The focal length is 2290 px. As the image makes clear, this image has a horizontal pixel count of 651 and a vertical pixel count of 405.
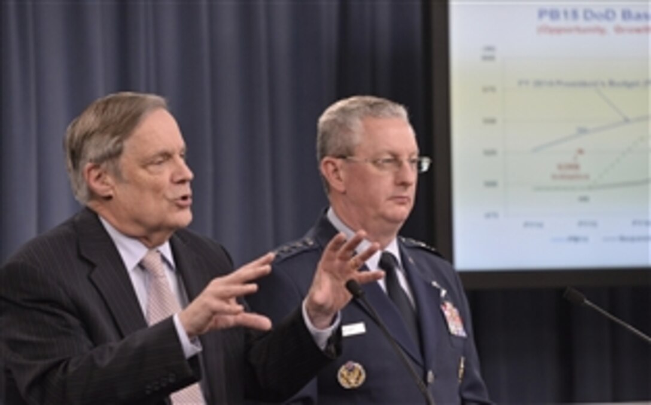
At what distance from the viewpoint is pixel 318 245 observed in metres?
6.12

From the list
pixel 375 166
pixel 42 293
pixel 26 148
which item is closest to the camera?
pixel 42 293

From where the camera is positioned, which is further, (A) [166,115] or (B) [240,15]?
(B) [240,15]

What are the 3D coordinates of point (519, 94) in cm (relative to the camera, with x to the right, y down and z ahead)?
(72, -40, 845)

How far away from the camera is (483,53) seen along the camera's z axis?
840 centimetres

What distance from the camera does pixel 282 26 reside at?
8583 millimetres

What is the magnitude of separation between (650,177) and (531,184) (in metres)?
0.48

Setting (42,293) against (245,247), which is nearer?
(42,293)

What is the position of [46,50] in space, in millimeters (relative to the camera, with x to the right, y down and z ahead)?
(-977, -533, 8033)

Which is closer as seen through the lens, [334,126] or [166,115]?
[166,115]

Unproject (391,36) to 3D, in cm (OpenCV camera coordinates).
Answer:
(25, -64, 881)

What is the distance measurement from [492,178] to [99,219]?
11.3 feet

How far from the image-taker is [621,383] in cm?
925

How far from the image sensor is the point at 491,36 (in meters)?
8.40

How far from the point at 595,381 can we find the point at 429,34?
175cm

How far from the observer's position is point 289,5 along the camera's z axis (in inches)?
340

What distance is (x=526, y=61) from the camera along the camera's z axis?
846 centimetres

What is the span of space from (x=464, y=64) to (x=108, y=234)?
3467 millimetres

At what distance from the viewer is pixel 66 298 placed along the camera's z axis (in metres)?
4.76

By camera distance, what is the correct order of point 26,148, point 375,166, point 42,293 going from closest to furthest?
1. point 42,293
2. point 375,166
3. point 26,148

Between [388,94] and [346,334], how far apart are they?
308 cm

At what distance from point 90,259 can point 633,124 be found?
13.2ft

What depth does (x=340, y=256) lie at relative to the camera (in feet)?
15.9
